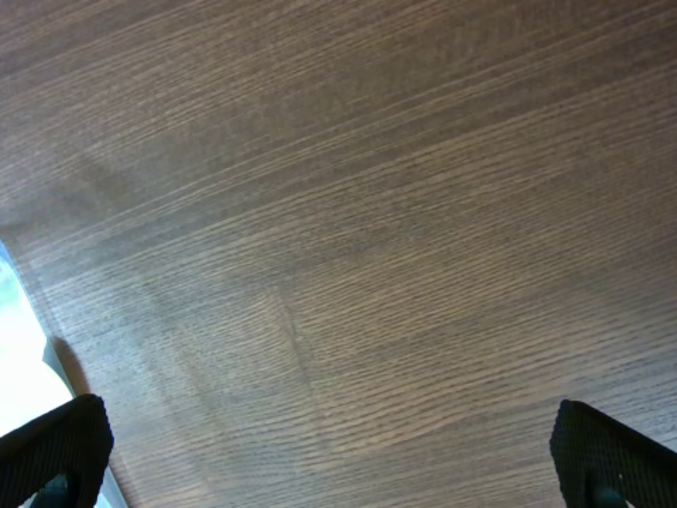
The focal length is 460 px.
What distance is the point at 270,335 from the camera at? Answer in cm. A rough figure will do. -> 25 centimeters
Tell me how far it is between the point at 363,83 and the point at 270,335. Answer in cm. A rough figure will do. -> 14 centimeters
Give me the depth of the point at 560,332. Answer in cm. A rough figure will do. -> 23 centimeters
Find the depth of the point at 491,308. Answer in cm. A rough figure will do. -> 24 centimeters
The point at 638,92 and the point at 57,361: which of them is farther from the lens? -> the point at 57,361
